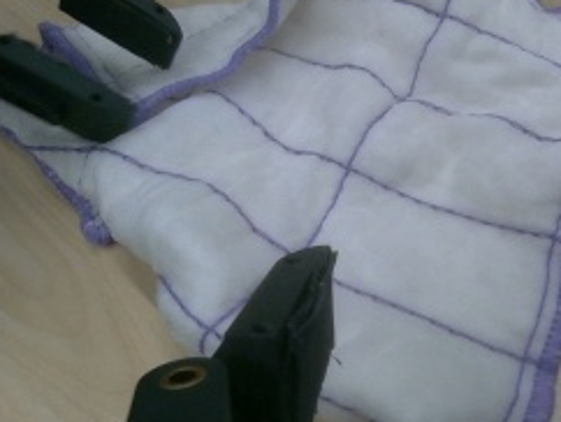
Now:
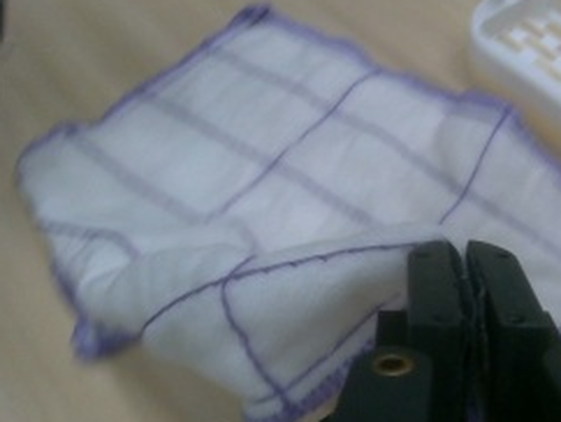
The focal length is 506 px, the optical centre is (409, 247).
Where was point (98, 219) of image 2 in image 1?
hidden
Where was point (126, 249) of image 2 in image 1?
hidden
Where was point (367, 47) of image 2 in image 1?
out of view
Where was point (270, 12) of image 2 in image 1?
out of view
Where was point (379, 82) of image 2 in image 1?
out of view
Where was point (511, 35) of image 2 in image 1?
out of view
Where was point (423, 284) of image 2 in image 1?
on the gripper
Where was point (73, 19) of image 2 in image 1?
out of view
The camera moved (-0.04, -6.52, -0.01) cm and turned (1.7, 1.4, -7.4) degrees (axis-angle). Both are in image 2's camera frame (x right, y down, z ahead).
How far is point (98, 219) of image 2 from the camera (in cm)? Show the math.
In image 1: hidden, so can't triangulate
Estimated depth ≈ 22.4 cm
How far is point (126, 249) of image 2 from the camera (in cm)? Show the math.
In image 1: hidden, so can't triangulate
Estimated depth ≈ 20.7 cm
